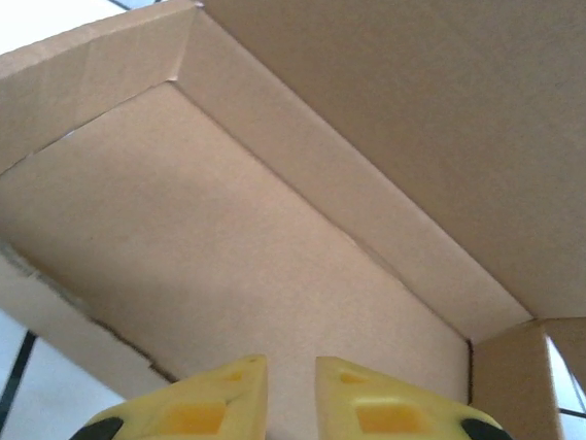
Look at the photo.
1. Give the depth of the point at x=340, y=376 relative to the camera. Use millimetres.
79 mm.
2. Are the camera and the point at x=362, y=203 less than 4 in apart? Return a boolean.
False
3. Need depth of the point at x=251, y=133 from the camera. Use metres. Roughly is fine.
0.24 m.
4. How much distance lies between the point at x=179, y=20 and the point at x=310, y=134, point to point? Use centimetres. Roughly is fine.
9 cm.
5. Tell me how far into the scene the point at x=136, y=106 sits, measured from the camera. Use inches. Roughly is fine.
9 in.
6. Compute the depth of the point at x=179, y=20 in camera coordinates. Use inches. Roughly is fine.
8 in.
